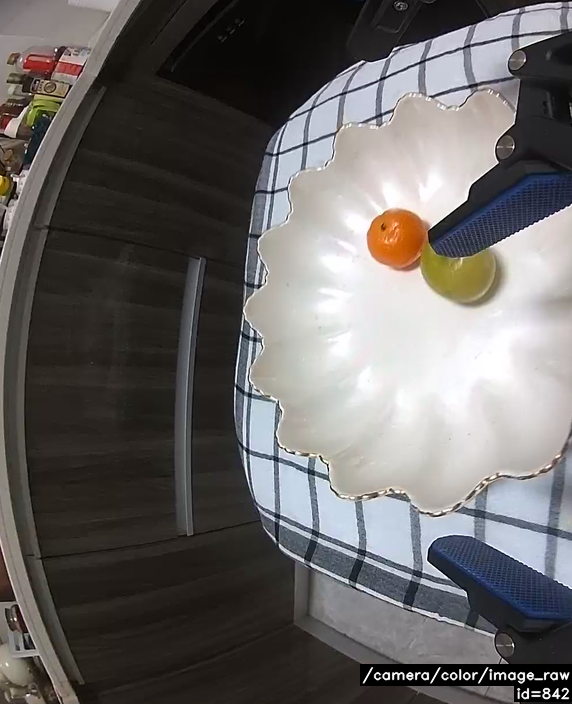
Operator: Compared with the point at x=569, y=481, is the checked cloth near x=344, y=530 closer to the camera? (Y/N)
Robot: N
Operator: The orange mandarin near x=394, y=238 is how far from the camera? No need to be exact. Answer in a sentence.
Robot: The estimated depth of the orange mandarin near x=394, y=238 from the camera is 232 millimeters.
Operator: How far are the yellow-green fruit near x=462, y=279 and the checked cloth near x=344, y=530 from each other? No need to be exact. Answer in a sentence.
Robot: The distance of the yellow-green fruit near x=462, y=279 from the checked cloth near x=344, y=530 is about 223 millimeters.
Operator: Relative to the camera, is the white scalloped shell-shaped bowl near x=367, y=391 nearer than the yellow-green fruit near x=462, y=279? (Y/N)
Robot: N
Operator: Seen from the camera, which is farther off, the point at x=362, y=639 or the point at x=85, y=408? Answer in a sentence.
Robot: Of the point at x=362, y=639 and the point at x=85, y=408, the more distant from the viewpoint is the point at x=362, y=639.
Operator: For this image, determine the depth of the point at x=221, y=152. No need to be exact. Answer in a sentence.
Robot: The distance from the camera to the point at x=221, y=152 comes out to 740 millimeters.
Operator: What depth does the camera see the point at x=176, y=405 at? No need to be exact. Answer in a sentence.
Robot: The point at x=176, y=405 sits 675 millimeters from the camera.
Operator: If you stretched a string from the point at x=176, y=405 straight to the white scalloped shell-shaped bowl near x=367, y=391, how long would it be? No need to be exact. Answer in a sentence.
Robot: As the crow flies, the point at x=176, y=405 to the white scalloped shell-shaped bowl near x=367, y=391 is 502 millimeters.
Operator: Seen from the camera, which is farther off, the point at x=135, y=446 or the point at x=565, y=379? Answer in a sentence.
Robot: Of the point at x=135, y=446 and the point at x=565, y=379, the more distant from the viewpoint is the point at x=135, y=446.
